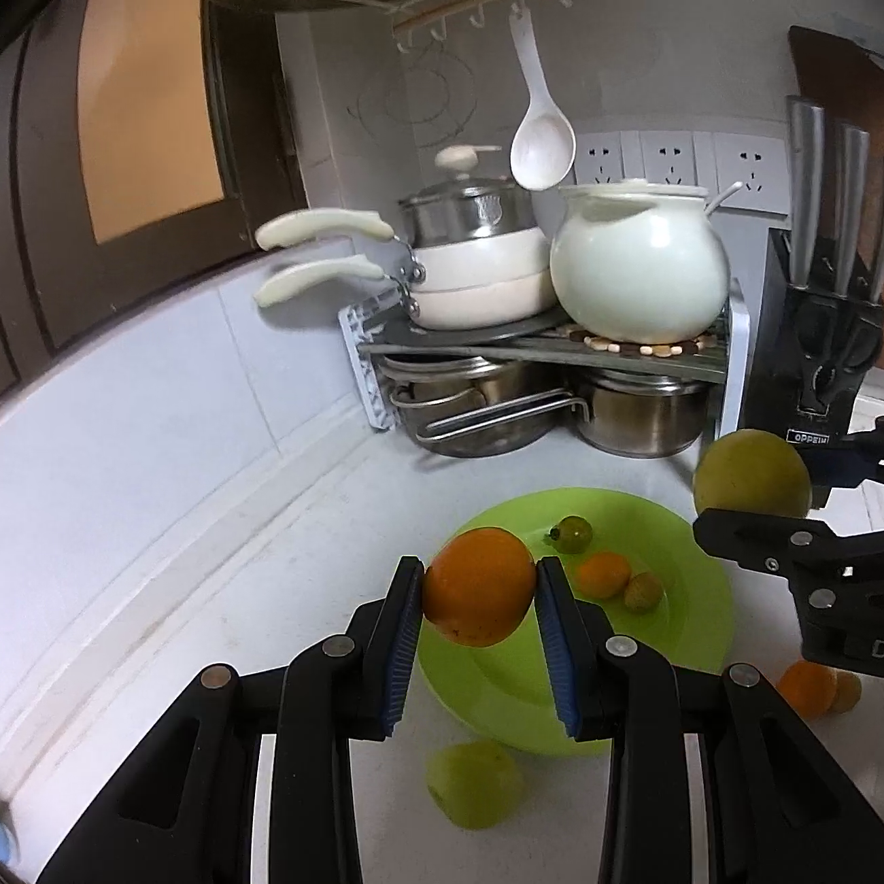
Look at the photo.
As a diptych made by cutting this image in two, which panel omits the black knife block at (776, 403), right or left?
Left
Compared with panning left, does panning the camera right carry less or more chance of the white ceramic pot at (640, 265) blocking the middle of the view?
More
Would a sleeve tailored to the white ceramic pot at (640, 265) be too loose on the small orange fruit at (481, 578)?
Yes
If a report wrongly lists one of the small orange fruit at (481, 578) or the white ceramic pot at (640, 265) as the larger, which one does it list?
The small orange fruit
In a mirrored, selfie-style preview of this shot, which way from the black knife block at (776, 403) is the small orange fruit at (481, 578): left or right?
Right
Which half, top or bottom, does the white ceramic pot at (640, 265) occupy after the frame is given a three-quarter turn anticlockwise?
Bottom
